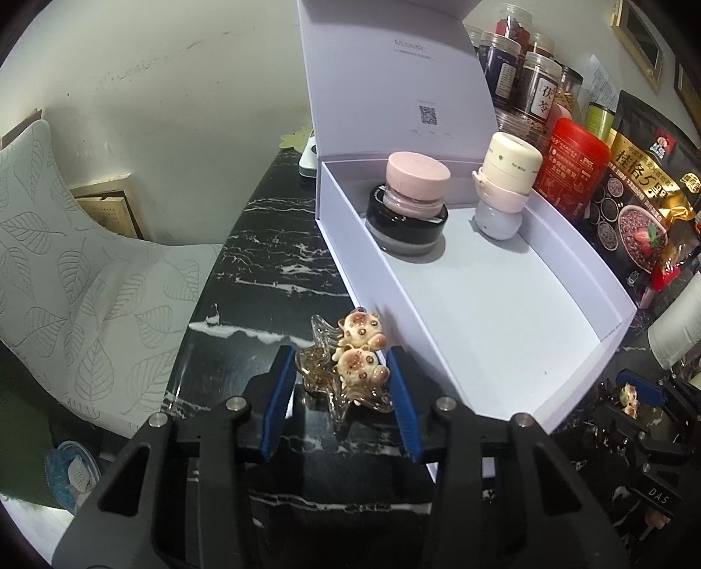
### camera to the surface at (479, 424) distance pls
Use inches. Reply in plain English.
The depth of the surface at (479, 424) is 2.7 inches.

### Could you estimate how far the surface at (145, 373) is from the camera, in inches? Reply in plain English.
From the viewpoint of this photo, the surface at (145, 373) is 14.7 inches away.

### How far away from the viewer does the surface at (344, 358) sit, in inches? Reply in plain English.
The surface at (344, 358) is at a depth of 4.4 inches.

### Is the surface at (244, 417) further away from the camera than the surface at (571, 323)?
nope

### Quick check: how far is the surface at (145, 373) from the surface at (479, 424), in inches? Reply in plain English.
The distance separating the surface at (145, 373) and the surface at (479, 424) is roughly 20.5 inches.

### From the viewpoint of this shot, is the surface at (431, 430) under 2 inches away?
nope

### How far are the surface at (356, 367) and the surface at (431, 430) from each other, in inches? Reply in plain English.
The Euclidean distance from the surface at (356, 367) to the surface at (431, 430) measures 1.9 inches.

### Give me the depth of the surface at (356, 367). Use inches. Reply in plain English.
The surface at (356, 367) has a depth from the camera of 4.3 inches.

